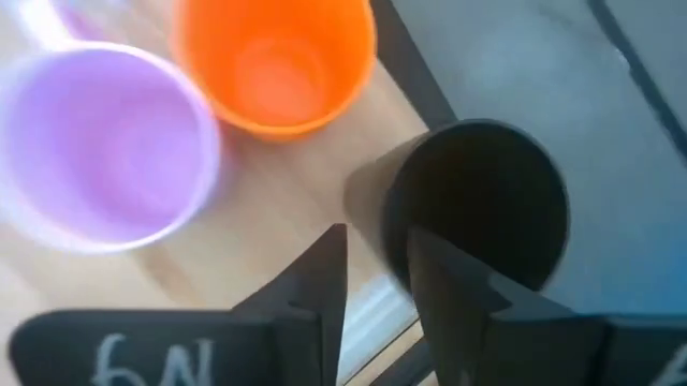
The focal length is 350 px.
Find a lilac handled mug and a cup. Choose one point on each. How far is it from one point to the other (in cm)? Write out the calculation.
Lilac handled mug: pixel (111, 144), depth ≈ 19.3 cm
Cup: pixel (275, 55), depth ≈ 22.3 cm
Difference in the image plane ≈ 10.6 cm
Depth difference = 22.3 − 19.3 = 3.0 cm
Distance = √(difference in the image plane² + depth difference²) = √(10.6² + 3.0²) = 11.0 cm
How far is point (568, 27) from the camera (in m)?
1.03
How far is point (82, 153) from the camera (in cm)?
17.2
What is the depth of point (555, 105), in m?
1.02
